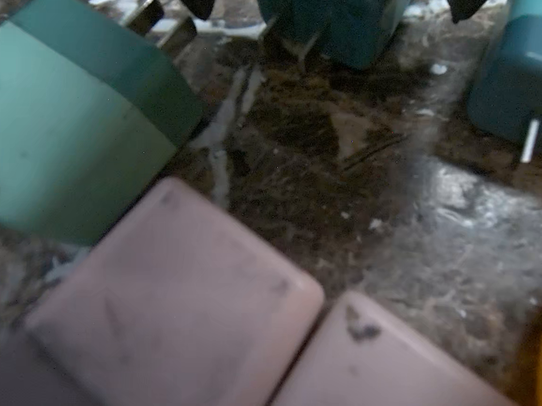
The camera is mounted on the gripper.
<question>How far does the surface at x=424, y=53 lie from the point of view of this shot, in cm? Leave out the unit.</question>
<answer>9.5</answer>
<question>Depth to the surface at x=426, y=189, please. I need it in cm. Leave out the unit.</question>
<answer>8.1</answer>
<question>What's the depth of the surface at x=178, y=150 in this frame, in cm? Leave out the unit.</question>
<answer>9.9</answer>
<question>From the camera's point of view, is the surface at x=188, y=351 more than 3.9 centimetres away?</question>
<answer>Yes</answer>
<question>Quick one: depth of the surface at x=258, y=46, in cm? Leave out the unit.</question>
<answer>10.7</answer>
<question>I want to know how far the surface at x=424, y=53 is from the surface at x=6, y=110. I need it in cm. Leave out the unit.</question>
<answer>10.9</answer>
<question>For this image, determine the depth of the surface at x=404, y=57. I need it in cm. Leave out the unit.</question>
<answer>9.6</answer>
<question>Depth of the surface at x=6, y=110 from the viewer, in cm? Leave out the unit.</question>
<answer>7.9</answer>
